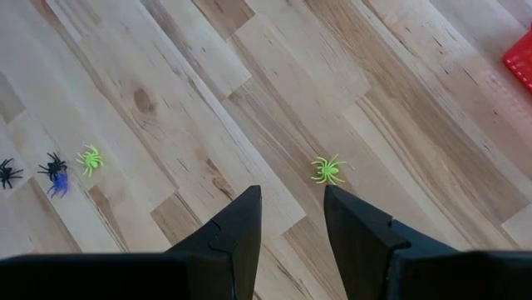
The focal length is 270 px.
From the camera's view, which way should the gripper move to get away from the small black spider at column 6, row 171: left or right?
A: right
B: left
A
If this photo were flipped vertically, top to bottom, would the small yellow-green plastic spider at column 327, row 170 be on the left or right side of the purple spider at column 60, row 182?
A: left
B: right
B
If the purple spider at column 60, row 182 were shoved to the left across the picture, would it head toward the middle or the edge?
A: the edge
B: the middle
A
If I widen the canvas only on the side opposite where the small black spider at column 6, row 171 lies relative to the gripper, do I extend the right or left edge?
A: left
B: right
B
